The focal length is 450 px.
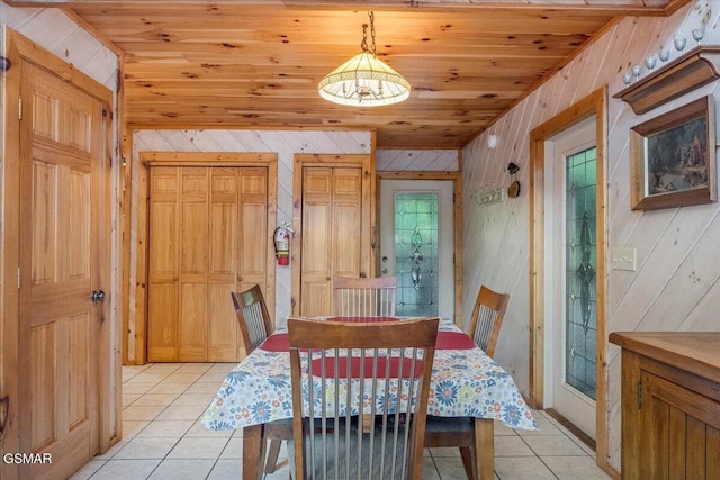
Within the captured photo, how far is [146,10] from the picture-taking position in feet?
7.25

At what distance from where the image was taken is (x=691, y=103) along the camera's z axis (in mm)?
1767

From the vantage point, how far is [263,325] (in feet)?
7.88

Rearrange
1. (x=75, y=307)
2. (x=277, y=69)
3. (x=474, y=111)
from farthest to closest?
1. (x=474, y=111)
2. (x=277, y=69)
3. (x=75, y=307)

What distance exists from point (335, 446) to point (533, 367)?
89.9 inches

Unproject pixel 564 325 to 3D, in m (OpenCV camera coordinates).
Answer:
(1.38, 0.58, 3.05)

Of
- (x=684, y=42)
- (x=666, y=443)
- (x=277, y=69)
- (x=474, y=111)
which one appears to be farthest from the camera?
(x=474, y=111)

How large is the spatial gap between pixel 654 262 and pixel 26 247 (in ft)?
8.92

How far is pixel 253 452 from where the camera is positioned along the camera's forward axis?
1537mm

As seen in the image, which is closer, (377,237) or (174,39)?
(174,39)

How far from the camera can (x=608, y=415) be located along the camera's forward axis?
90.6 inches

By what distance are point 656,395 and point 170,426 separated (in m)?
2.69

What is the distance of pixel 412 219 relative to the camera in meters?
5.25

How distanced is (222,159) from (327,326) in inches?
133

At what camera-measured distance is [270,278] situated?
13.9 ft

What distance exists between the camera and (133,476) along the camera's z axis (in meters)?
2.24

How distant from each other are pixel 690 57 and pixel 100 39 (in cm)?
281

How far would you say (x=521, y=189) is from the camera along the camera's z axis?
11.4ft

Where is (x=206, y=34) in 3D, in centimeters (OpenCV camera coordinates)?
(-84, -113, 246)

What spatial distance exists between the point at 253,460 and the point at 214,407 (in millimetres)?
227

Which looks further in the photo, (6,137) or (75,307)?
(75,307)

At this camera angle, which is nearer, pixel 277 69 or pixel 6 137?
pixel 6 137

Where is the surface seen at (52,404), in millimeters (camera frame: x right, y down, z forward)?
(-1415, 756, 2070)
